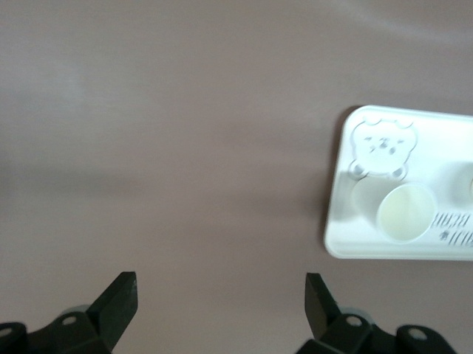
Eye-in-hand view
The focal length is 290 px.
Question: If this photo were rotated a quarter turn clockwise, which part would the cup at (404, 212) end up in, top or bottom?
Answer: Bottom.

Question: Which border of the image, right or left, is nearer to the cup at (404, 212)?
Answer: Right.

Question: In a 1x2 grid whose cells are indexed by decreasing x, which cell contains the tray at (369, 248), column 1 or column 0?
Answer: Column 0.

